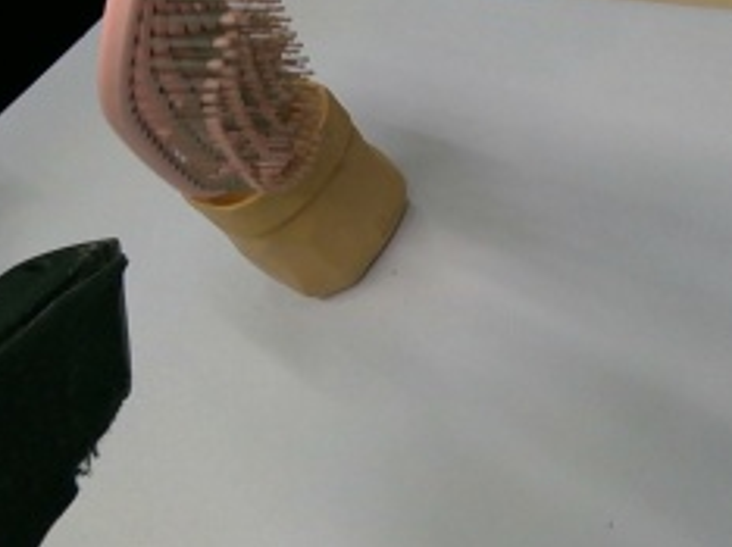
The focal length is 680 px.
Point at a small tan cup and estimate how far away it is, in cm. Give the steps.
Position in the image: (314, 229)
Edges: (252, 260), (374, 148)
Apparent size = √((374 - 252)² + (260 - 148)²) = 166 px
Actual size ≈ 7.4 cm
Depth = focal length × actual size / apparent size = 680 × 7.4 / 166 = 30.3 cm
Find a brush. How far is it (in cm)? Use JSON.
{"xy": [217, 107], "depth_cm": 19.1}
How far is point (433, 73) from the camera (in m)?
0.396
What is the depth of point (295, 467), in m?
0.279
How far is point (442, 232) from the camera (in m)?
0.323
